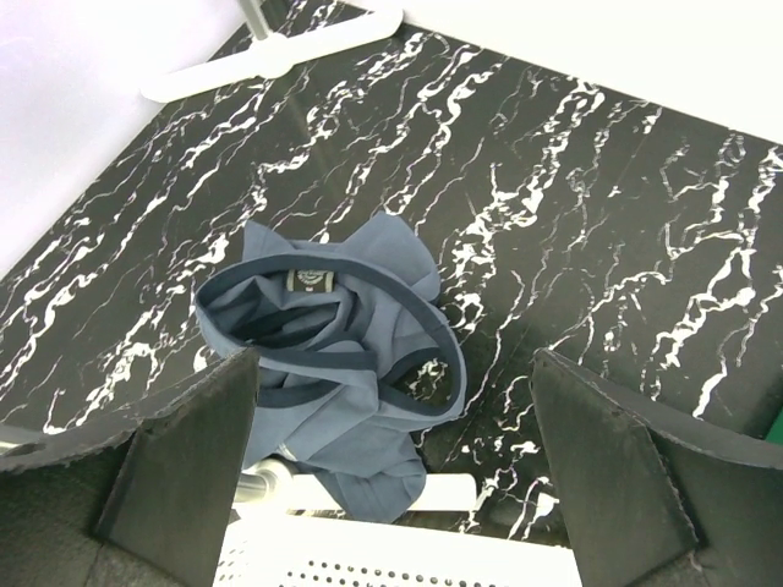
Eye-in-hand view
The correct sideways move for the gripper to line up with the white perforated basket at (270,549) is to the left.
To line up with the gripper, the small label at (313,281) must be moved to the right in this image.
